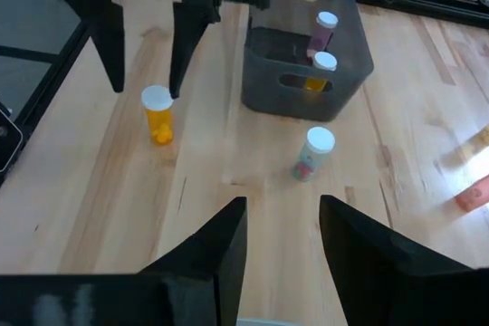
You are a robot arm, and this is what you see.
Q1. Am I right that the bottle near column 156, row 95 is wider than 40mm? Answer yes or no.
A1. no

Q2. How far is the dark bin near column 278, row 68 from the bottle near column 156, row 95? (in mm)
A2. approx. 120mm

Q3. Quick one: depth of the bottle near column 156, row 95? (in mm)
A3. approx. 258mm

